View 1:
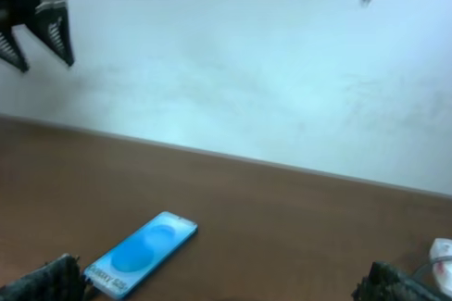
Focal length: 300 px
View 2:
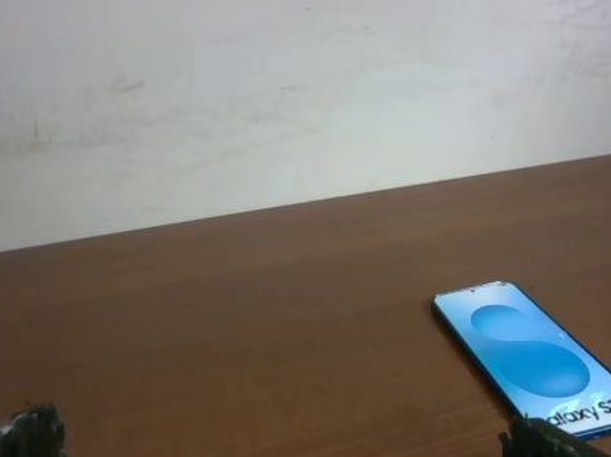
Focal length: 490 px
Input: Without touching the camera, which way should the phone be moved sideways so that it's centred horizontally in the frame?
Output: Left.
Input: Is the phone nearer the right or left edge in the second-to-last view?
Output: Left.
